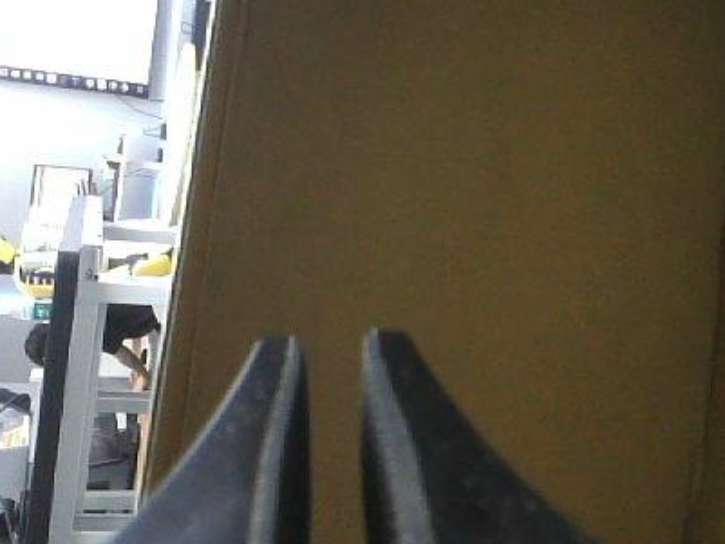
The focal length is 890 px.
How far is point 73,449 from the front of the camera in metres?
2.12

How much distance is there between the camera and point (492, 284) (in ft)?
0.90

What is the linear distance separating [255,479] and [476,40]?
211 mm

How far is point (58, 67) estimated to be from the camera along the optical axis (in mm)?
4080

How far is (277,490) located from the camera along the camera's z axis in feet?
0.28

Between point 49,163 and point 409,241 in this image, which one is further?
point 49,163

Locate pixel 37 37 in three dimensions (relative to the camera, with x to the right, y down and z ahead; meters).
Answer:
(-1.514, -1.090, 4.019)

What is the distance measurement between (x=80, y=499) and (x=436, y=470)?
2268mm

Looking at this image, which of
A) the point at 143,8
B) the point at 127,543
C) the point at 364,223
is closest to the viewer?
the point at 127,543

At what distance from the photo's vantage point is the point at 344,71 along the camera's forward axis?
0.26 meters

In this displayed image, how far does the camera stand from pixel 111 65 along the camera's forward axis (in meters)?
4.12

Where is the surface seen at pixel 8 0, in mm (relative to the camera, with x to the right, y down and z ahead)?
(-1625, -1241, 3943)

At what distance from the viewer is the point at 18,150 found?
4.21m

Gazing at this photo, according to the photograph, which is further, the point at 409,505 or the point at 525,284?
the point at 525,284

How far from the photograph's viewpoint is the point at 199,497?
0.08m

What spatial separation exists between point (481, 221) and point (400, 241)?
2.7 cm

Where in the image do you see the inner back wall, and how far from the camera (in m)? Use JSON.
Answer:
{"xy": [474, 172], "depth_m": 0.271}

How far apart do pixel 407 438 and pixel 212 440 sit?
0.063ft
